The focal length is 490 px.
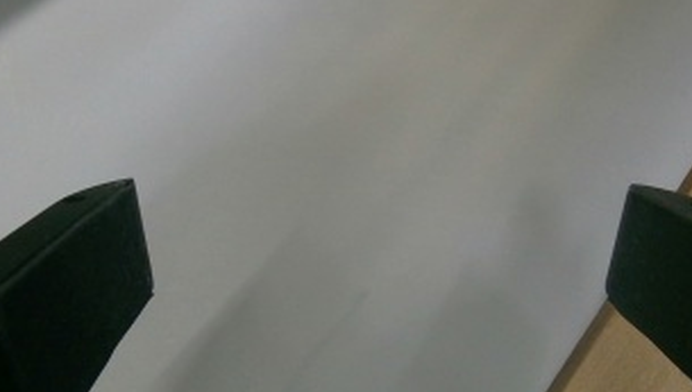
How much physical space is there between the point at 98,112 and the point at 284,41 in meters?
0.06

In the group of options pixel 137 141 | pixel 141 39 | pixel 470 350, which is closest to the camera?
pixel 470 350

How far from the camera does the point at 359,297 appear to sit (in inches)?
4.74

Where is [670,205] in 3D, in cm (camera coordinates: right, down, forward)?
(5.0, 0.1, 7.6)

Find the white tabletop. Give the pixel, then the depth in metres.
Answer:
(318, 112), 0.149 metres

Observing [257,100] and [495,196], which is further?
[257,100]

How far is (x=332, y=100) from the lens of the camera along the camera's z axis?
15.1cm

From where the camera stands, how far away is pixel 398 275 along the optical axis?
12.3cm

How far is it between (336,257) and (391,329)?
2.3 cm

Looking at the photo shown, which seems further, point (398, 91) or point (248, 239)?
point (398, 91)

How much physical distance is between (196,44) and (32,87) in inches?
2.17

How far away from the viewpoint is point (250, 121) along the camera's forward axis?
0.490 feet

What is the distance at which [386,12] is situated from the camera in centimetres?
16.7

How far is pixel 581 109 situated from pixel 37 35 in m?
0.18

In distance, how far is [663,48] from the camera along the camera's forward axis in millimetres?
152

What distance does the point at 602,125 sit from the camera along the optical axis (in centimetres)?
14.1

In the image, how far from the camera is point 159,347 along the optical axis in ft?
0.38

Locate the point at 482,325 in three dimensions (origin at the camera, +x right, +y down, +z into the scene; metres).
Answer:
(0.032, 0.031, 0.115)
